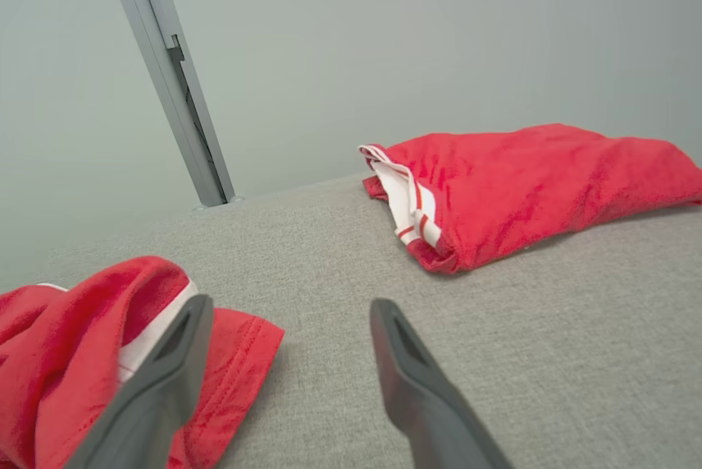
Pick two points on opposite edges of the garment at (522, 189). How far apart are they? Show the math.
Physical size ≈ 20.3 cm
Edge pixels: (391, 212), (690, 160)
Size in pixels = sqrt((690 - 391)^2 + (212 - 160)^2) = 303 px
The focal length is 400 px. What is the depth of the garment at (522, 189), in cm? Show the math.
Distance from the camera = focal length * physical size / size in pixels = 400 * 20.3 / 303 = 26.8 cm
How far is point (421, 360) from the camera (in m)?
0.089
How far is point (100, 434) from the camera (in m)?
0.066
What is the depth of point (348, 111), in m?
0.639
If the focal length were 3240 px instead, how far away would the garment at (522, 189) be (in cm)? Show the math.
Distance from the camera = focal length * physical size / size in pixels = 3240 * 20.3 / 303 = 217.1 cm
